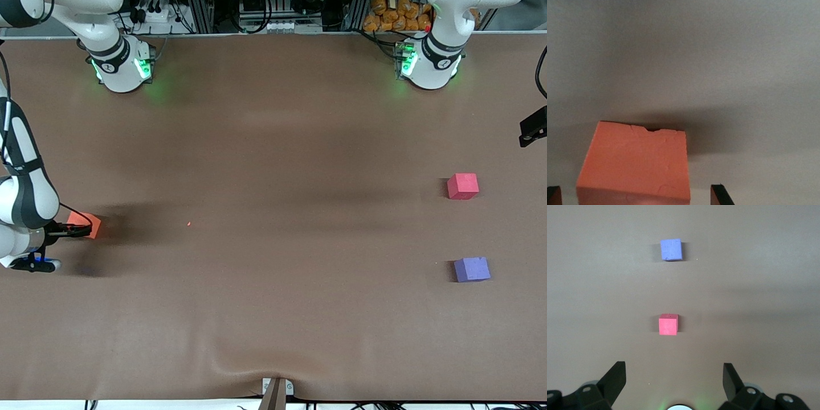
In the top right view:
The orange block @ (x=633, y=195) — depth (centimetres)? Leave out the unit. 13.8
